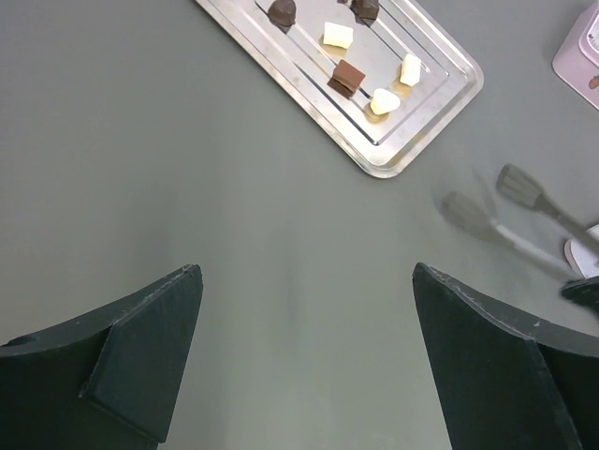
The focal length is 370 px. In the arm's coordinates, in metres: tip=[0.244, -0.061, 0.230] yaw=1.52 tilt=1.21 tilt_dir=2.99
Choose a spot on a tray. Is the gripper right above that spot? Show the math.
Tray: pixel (384, 145)
Where the gripper would land: (249, 316)
Error right in the image ≈ 0.151 m
Error up in the image ≈ 0.204 m
Image right, in the arm's axes = (cos(yaw), sin(yaw)) = (cos(1.52), sin(1.52)) = (0.051, 0.999)
Image up, in the arm's axes = (-sin(yaw), cos(yaw)) = (-0.999, 0.051)
Move = error right × image right + error up × image up = 0.151 × (0.051, 0.999) + 0.204 × (-0.999, 0.051) = (-0.196, 0.161) m
Goal = tip + move = (0.244, -0.061) + (-0.196, 0.161) = (0.048, 0.100) m
Distance to move = √((-0.196)² + 0.161²) = 0.254 m
Lined up (within 0.02 m)? 0.254 ≥ 0.02, so no
